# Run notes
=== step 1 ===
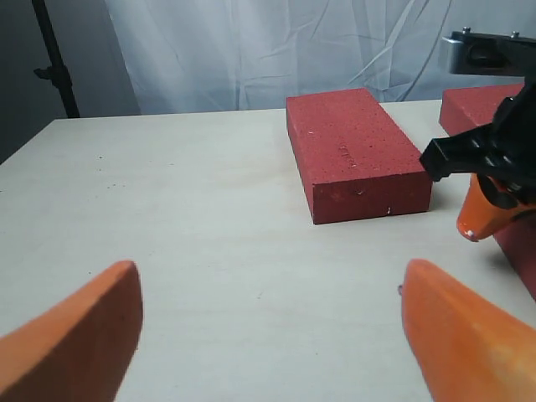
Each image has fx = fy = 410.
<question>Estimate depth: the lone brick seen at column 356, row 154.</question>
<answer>Maybe 17.2 in.</answer>
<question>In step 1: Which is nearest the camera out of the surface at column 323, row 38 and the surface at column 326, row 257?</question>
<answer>That would be the surface at column 326, row 257.</answer>
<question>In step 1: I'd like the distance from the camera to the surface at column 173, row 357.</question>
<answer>About 12.1 in from the camera.</answer>
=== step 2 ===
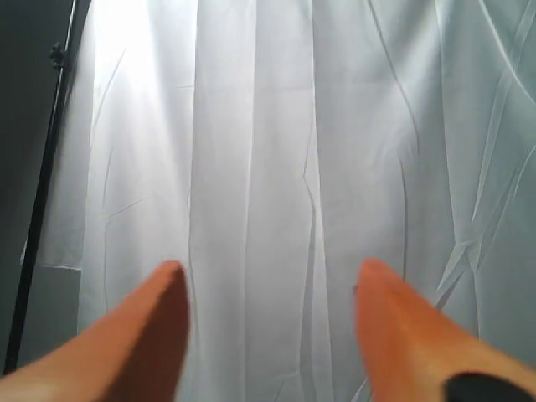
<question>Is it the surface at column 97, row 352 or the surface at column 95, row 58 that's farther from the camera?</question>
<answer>The surface at column 95, row 58 is the more distant one.</answer>
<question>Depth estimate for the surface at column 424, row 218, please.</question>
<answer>30.7 in, roughly.</answer>
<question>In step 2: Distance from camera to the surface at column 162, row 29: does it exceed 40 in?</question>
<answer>no</answer>
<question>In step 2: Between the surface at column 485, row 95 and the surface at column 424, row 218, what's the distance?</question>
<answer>Best guess: 10.2 in.</answer>
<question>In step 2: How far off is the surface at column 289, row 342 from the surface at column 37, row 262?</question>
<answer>About 19.6 in apart.</answer>
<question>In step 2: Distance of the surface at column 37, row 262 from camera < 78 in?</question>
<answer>yes</answer>
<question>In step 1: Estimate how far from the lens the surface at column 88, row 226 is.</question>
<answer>Roughly 17.8 in from the viewpoint.</answer>
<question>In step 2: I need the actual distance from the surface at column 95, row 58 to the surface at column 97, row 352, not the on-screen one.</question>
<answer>Looks like 33.7 in.</answer>
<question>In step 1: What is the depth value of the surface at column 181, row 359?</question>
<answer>12.0 in, roughly.</answer>
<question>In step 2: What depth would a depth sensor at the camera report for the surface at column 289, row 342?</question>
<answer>Maybe 28.8 in.</answer>
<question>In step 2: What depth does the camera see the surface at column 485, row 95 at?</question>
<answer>The depth is 30.9 in.</answer>
